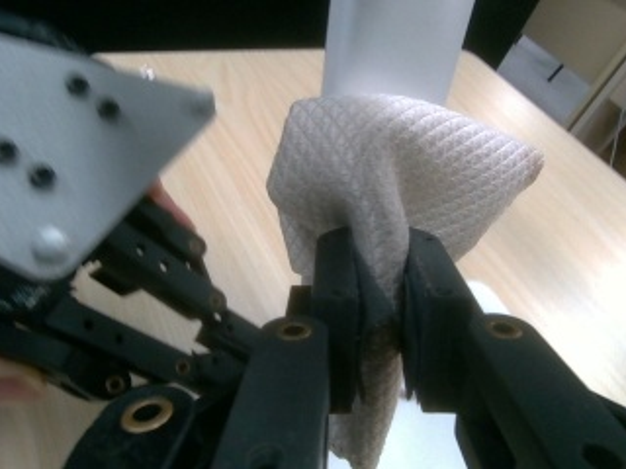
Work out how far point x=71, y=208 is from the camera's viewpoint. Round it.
Estimated at 8 centimetres.
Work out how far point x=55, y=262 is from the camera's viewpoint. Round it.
Estimated at 8 centimetres.
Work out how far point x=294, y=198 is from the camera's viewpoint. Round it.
Estimated at 10 centimetres.
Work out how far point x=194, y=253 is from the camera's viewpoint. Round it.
Estimated at 16 centimetres.
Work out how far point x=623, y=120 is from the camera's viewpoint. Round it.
Estimated at 156 centimetres.
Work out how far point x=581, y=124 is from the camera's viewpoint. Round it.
Estimated at 155 centimetres.
